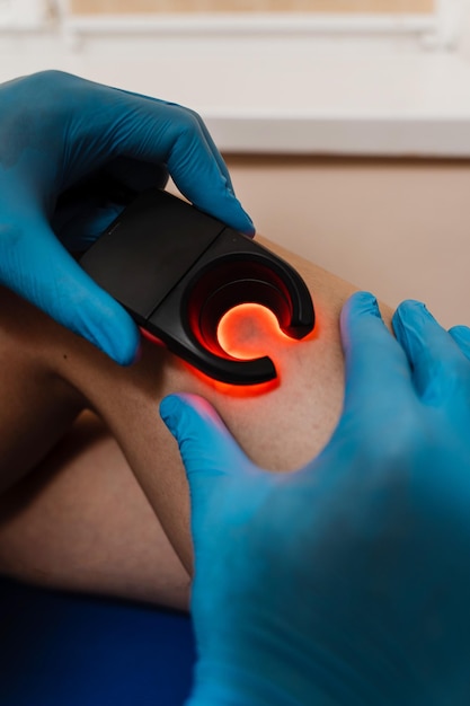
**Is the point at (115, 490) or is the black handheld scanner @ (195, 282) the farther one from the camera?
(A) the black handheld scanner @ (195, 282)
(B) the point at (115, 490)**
B

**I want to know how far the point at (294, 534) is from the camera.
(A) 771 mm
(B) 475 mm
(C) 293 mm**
C

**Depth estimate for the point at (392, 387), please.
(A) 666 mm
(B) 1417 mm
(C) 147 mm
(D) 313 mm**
D

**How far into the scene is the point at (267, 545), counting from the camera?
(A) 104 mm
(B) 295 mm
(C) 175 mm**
B

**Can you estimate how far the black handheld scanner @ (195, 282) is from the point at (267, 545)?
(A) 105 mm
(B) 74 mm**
A

